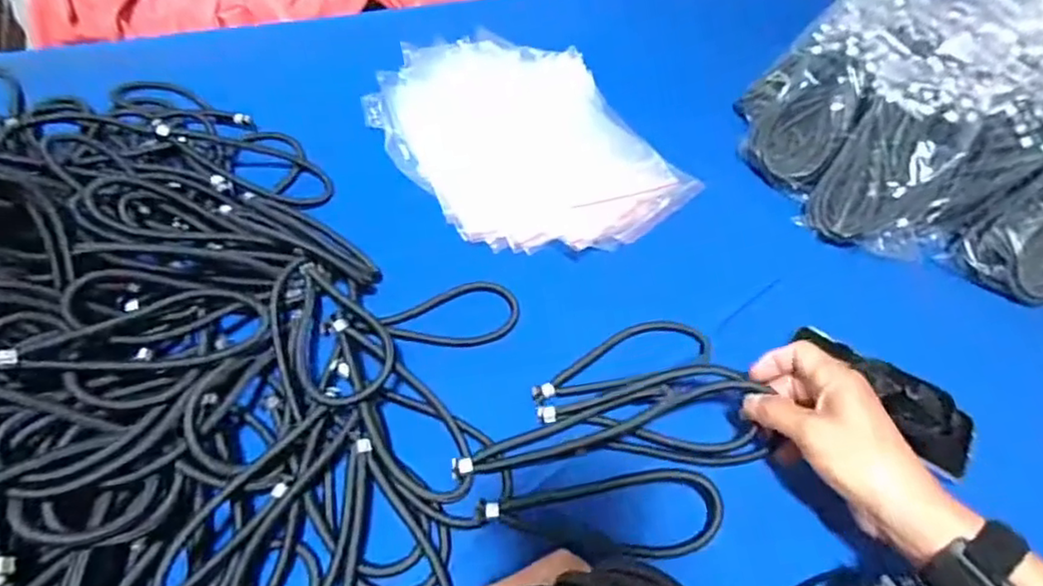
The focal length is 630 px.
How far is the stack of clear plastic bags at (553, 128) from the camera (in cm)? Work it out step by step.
Endpoints: (426, 46), (614, 247)
Real span ≈ 31.8 cm
Span in the image = sqrt((614 - 426)^2 + (247 - 46)^2) = 275 px
Depth = focal length * real span / span in the image = 630 * 31.8 / 275 = 72.9 cm
